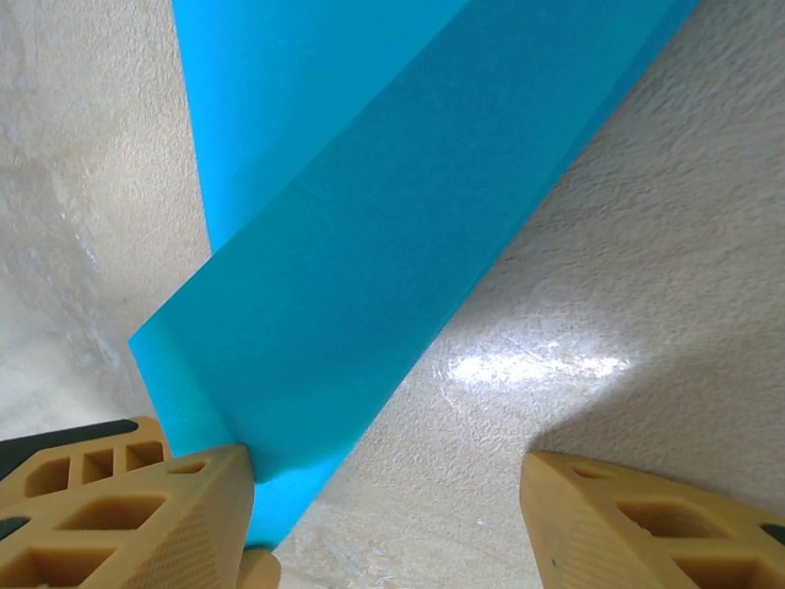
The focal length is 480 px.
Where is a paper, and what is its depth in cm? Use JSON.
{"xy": [369, 246], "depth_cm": 7.4}
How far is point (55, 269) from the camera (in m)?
0.161
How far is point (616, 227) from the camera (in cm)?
6.3
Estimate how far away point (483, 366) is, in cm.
8.5
